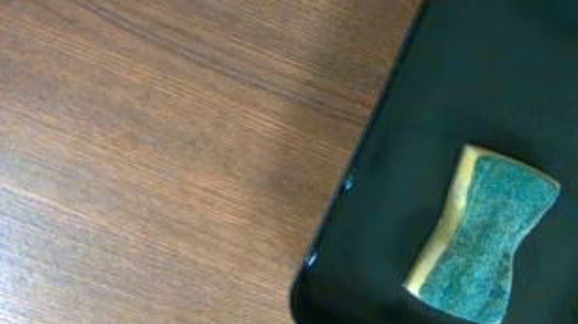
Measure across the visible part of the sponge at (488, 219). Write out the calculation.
True span: about 9.4 cm
Edge pixels: (448, 313), (515, 160)
Span in pixels = sqrt((515 - 448)^2 + (313 - 160)^2) = 167 px
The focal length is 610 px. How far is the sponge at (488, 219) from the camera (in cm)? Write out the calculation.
Distance = focal length * true span / span in pixels = 610 * 9.4 / 167 = 34.3 cm
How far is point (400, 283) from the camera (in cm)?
36.6
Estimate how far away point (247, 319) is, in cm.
36.5
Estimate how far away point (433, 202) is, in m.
0.363
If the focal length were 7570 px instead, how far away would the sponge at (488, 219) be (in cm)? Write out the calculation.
Distance = focal length * true span / span in pixels = 7570 * 9.4 / 167 = 426.1 cm
